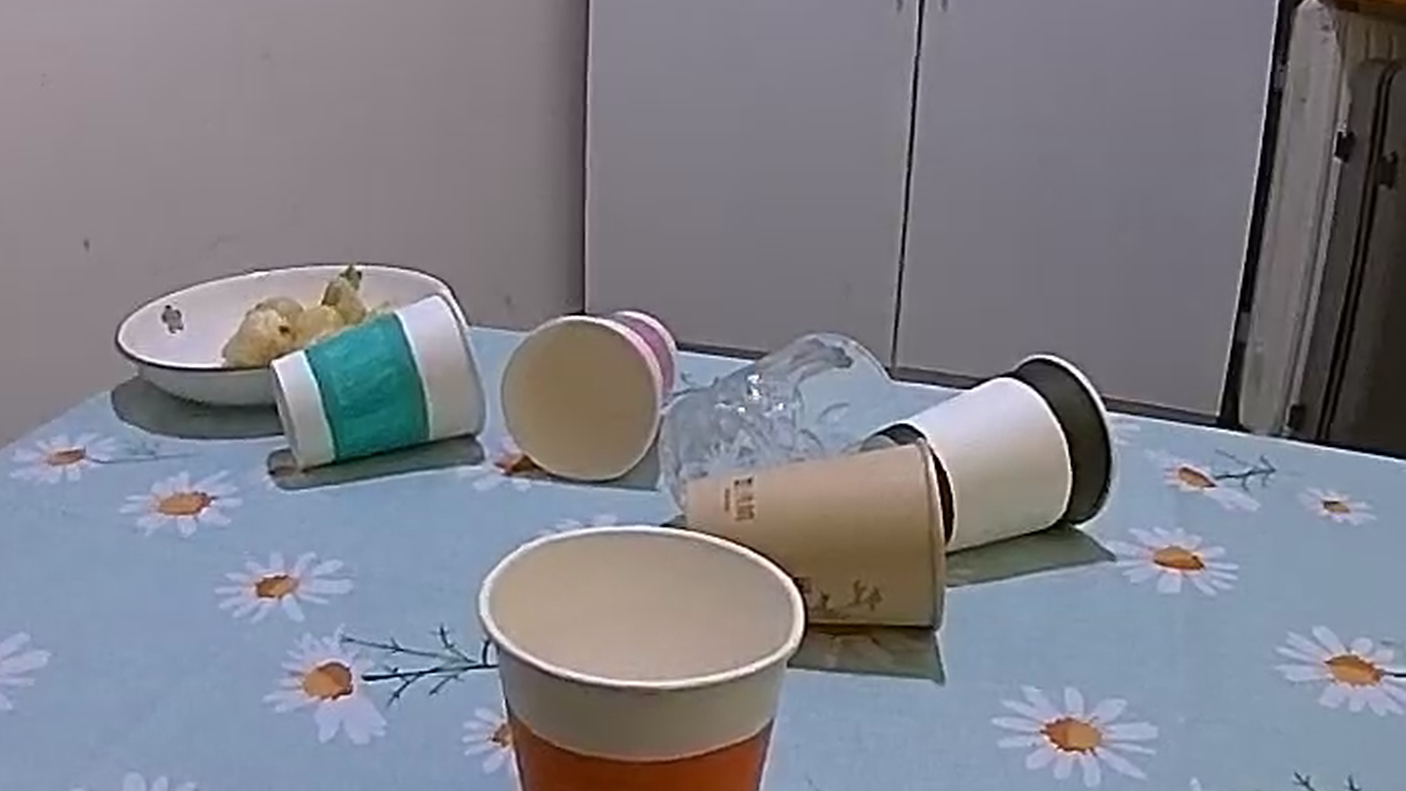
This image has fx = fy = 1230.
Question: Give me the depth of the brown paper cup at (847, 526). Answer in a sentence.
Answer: The z-distance from the camera to the brown paper cup at (847, 526) is 0.420 m.

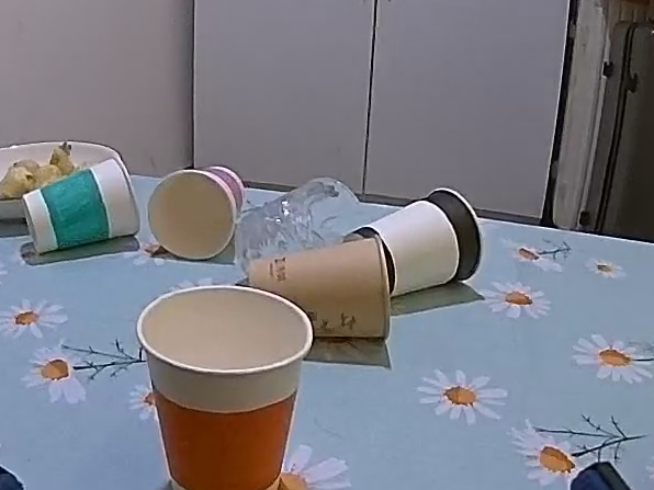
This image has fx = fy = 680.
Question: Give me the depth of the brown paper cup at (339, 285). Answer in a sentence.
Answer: The z-distance from the camera to the brown paper cup at (339, 285) is 0.424 m.

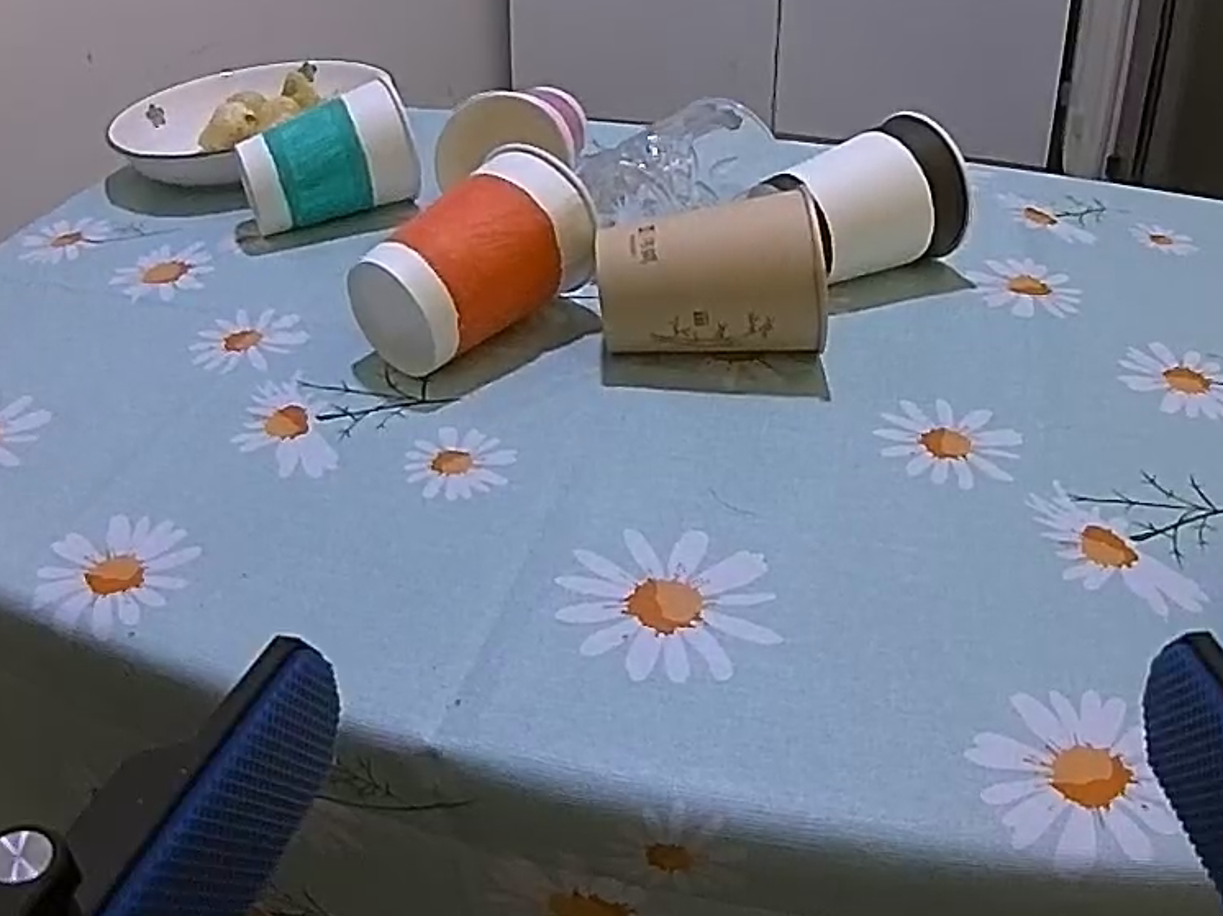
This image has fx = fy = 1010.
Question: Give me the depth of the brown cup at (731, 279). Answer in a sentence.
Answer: The z-distance from the camera to the brown cup at (731, 279) is 0.387 m.

